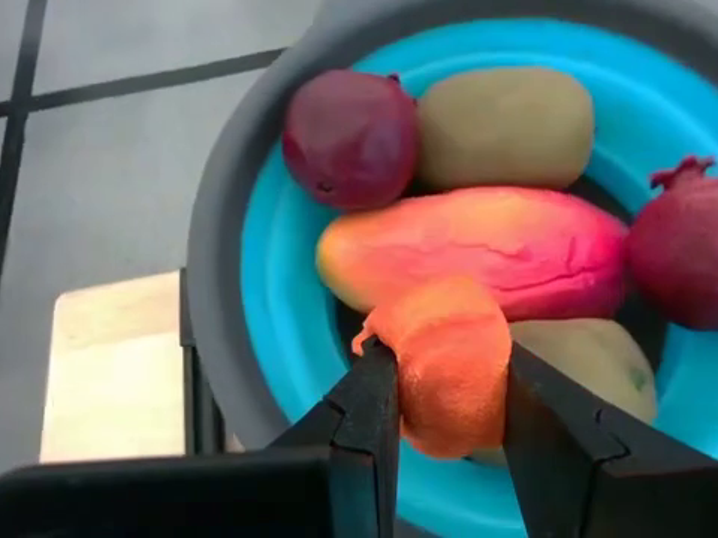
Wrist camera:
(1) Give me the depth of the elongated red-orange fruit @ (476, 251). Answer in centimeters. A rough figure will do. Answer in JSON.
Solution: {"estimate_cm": 16}
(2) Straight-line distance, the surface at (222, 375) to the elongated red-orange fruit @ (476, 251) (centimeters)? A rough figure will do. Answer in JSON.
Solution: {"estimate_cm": 9}
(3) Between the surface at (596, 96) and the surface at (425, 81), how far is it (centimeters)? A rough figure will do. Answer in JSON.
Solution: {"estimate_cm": 7}
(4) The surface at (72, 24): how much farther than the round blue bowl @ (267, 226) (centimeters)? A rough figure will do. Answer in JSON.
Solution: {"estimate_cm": 170}
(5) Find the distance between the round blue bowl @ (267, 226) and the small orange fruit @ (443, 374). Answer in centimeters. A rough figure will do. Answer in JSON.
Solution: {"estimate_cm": 10}
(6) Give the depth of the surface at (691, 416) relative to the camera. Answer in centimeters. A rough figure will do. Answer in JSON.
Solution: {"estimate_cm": 14}
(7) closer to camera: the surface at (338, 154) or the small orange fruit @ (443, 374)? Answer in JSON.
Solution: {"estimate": "small orange fruit @ (443, 374)"}
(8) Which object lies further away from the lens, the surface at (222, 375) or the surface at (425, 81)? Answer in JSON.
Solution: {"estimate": "surface at (425, 81)"}
